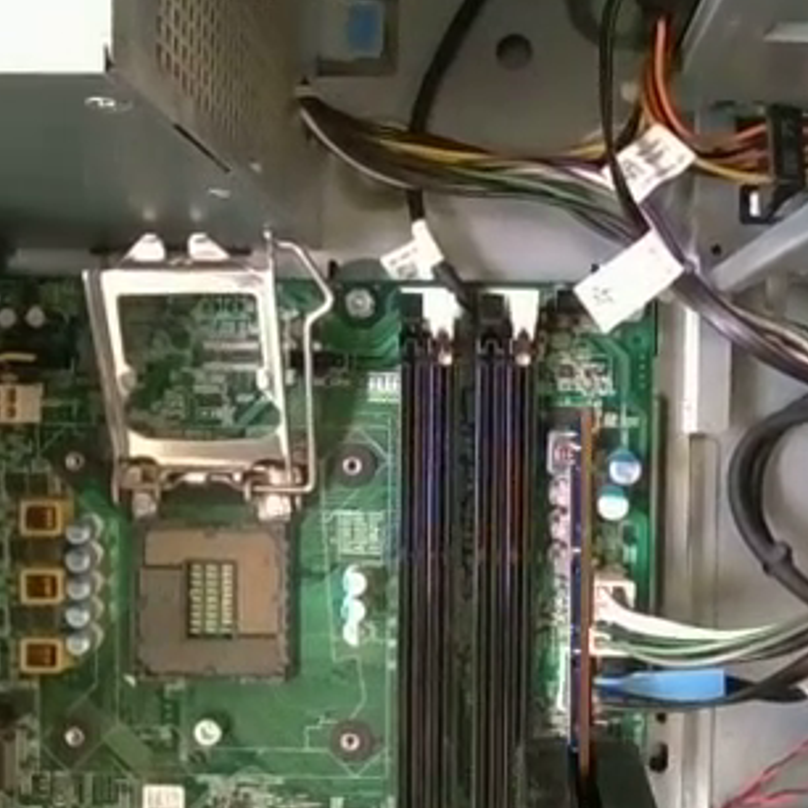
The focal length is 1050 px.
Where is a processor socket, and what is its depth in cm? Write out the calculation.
Pixel: (212, 600)
Endpoints: (138, 602), (286, 602)
Apparent size = 286 - 138 = 148 px
True size ≈ 4.0 cm
Depth = focal length × true size / apparent size = 1050 × 4.0 / 148 = 28.4 cm
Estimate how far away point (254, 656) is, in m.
0.28
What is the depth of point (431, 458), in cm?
27.7
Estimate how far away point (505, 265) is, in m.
0.29
